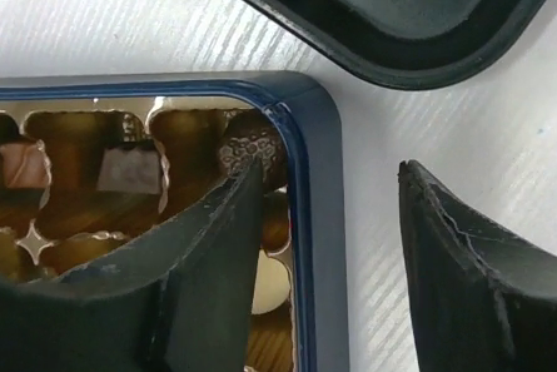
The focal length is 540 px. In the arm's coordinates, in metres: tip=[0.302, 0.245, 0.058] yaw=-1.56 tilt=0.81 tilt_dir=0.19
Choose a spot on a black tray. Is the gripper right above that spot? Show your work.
Black tray: pixel (417, 20)
Going straight down, the gripper lands at: (356, 142)
Gap right in the image ≈ 0.021 m
Gap up in the image ≈ 0.044 m
Image right, in the arm's axes = (cos(yaw), sin(yaw)) = (cos(-1.56), sin(-1.56)) = (0.011, -1.000)
Image up, in the arm's axes = (-sin(yaw), cos(yaw)) = (1.000, 0.011)
Move = gap right × image right + gap up × image up = 0.021 × (0.011, -1.000) + 0.044 × (1.000, 0.011) = (0.044, -0.021) m
Target = tip + move = (0.302, 0.245) + (0.044, -0.021) = (0.346, 0.224) m
Length of the move = √(0.044² + (-0.021)²) = 0.049 m
Lined up (within 0.02 m)? 0.049 ≥ 0.02, so no
